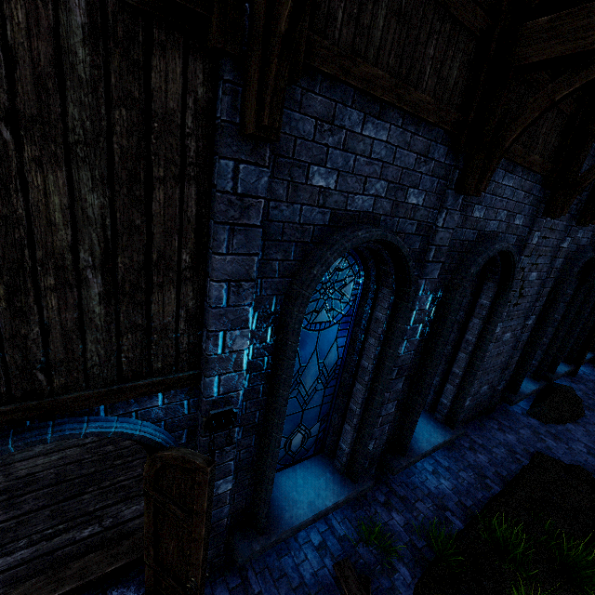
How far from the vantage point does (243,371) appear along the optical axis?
10.1 feet

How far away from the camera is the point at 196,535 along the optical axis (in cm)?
283

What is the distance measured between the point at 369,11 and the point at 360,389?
169 inches

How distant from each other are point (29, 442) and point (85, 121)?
2.34 metres

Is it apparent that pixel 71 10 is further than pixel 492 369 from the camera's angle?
No

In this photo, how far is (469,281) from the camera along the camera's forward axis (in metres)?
4.54

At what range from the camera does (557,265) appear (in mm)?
6996

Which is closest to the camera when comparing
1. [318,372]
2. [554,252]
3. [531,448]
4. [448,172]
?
[448,172]

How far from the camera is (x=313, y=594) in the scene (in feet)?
13.0

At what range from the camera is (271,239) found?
2.77m

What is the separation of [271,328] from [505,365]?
7.53 metres

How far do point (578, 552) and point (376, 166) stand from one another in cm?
656

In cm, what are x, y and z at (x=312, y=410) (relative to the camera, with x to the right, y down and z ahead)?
(24, 179, 471)

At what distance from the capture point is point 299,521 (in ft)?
13.9

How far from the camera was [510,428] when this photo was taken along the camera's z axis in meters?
7.97

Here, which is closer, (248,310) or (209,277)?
(209,277)

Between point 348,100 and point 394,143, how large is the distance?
75cm

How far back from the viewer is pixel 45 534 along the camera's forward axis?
4121 mm

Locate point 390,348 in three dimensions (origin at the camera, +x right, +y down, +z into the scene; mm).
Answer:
(1290, 707, 4148)

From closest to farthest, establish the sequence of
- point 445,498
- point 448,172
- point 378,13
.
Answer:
point 378,13, point 448,172, point 445,498

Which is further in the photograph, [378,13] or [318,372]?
[318,372]

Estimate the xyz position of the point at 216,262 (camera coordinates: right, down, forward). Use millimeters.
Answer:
(-681, -292, 2490)

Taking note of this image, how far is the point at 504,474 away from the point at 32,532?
849 cm
